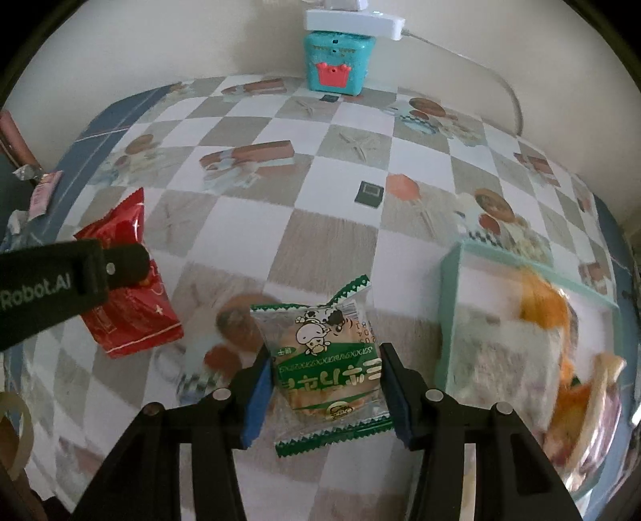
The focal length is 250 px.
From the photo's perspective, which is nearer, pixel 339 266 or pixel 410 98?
pixel 339 266

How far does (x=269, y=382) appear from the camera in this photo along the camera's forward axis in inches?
3.91

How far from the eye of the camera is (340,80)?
22.8cm

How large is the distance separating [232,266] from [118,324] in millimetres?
87

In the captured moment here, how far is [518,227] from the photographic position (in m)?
0.185

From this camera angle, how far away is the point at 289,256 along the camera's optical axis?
0.164m

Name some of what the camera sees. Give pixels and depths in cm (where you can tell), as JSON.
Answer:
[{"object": "green snack packet", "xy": [326, 361], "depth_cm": 10.2}, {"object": "plain wall", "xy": [200, 36]}, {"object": "checked tablecloth", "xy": [320, 249], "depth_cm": 16.7}, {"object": "teal toy box", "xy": [338, 60]}]

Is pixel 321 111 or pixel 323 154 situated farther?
pixel 321 111

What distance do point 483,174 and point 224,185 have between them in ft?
0.849

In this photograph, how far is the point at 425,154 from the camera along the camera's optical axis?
0.209 metres

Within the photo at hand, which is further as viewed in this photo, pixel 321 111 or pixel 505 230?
pixel 321 111

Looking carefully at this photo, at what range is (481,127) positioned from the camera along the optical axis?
0.799 feet

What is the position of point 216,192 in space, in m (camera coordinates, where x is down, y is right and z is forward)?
(-0.075, -0.091, 0.183)

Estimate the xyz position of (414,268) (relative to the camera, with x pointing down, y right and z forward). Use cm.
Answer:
(-1.0, 6.2, 16.5)

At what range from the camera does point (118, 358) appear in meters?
0.132

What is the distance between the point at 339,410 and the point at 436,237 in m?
0.142

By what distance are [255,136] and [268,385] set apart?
0.227 metres

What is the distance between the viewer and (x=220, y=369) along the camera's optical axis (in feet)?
0.448
